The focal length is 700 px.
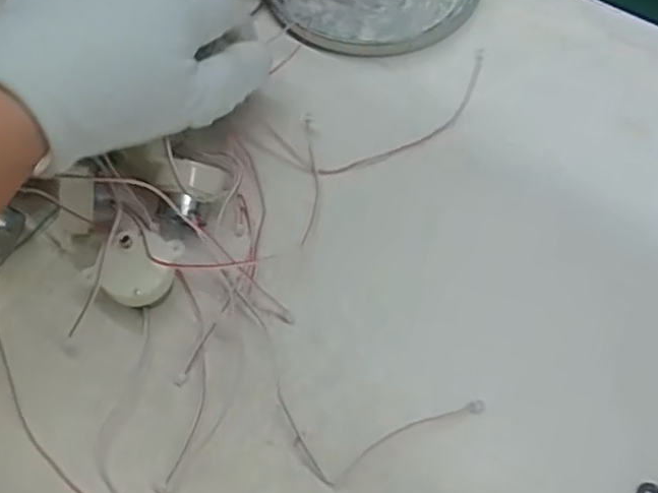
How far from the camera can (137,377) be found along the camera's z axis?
0.994 feet

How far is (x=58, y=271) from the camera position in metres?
0.33

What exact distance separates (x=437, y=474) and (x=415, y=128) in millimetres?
167

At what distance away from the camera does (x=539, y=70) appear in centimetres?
37.1

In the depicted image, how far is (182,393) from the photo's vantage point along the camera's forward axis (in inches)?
11.82

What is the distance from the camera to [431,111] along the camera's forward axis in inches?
14.24

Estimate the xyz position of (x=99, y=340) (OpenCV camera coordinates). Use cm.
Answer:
(-10.2, 4.1, 31.1)

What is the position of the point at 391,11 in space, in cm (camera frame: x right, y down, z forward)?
(3.5, -13.4, 39.7)

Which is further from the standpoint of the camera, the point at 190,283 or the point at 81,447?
the point at 190,283

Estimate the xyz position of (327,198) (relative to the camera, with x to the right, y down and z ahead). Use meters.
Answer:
(-0.001, -0.023, 0.342)

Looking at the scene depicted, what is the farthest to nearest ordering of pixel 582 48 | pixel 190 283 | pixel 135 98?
pixel 582 48, pixel 190 283, pixel 135 98

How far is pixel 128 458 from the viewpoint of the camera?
28.8 cm

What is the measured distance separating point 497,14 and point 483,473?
0.24 meters

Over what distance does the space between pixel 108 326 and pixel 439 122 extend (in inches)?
7.48

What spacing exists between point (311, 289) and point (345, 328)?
24mm

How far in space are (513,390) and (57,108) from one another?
21.1cm

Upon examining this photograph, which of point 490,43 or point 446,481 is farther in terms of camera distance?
point 490,43

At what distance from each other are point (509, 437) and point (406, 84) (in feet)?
0.60

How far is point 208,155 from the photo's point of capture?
34.1cm

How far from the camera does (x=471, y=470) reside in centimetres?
28.8

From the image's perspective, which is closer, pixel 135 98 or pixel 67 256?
pixel 135 98

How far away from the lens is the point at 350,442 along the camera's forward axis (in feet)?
0.95

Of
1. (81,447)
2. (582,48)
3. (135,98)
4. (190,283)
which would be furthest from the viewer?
(582,48)
